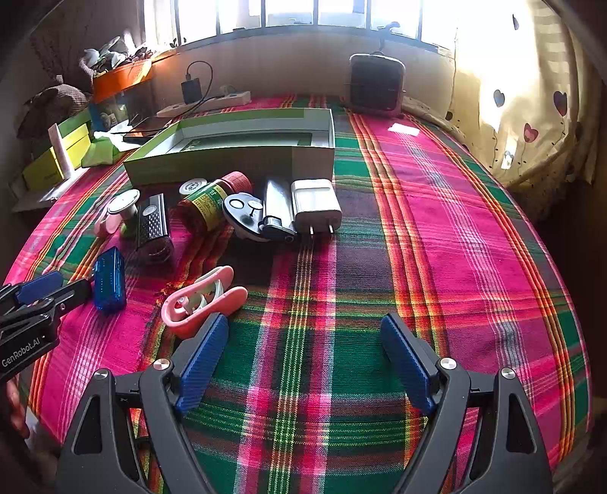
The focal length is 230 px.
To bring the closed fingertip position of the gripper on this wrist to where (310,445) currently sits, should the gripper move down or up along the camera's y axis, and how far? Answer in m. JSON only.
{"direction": "down", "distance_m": 0.049}

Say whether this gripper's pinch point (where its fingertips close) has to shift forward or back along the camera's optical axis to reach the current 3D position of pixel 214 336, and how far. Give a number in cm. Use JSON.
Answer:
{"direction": "back", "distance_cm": 3.4}

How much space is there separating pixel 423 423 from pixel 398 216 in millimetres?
154

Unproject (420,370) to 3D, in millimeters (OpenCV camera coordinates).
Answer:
(42, 40, 67)

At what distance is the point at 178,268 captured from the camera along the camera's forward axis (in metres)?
0.147

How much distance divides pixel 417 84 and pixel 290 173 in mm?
567

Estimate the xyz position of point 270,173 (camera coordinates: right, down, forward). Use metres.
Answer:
(-0.029, -0.076, 0.208)

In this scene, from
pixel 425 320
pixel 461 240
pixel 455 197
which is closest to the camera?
pixel 425 320

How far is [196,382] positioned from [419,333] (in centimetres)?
11.4

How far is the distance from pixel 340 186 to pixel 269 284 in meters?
0.121

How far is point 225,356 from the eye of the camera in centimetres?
10.9

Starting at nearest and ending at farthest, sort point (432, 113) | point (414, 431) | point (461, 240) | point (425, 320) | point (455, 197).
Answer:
point (414, 431) < point (425, 320) < point (461, 240) < point (455, 197) < point (432, 113)

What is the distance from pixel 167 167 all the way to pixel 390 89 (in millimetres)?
411

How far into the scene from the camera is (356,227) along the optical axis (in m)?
0.172

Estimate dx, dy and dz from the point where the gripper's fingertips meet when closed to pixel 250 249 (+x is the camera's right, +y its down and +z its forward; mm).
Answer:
(-36, -40, 28)

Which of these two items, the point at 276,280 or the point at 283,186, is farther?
the point at 283,186

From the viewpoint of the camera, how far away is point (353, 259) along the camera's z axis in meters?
0.150

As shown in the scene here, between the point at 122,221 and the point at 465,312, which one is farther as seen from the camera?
the point at 122,221

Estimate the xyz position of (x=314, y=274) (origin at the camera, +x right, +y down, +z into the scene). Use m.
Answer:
(0.008, 0.012, 0.144)

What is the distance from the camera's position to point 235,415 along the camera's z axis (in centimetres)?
8.8

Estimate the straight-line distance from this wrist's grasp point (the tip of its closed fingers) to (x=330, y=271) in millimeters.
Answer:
35

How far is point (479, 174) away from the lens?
25.2 centimetres

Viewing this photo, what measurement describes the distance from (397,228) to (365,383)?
11.9 cm

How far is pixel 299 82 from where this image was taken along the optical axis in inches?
20.22

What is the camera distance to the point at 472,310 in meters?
0.120

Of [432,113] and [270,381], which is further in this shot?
[432,113]

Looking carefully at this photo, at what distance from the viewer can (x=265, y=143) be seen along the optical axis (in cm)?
27.6
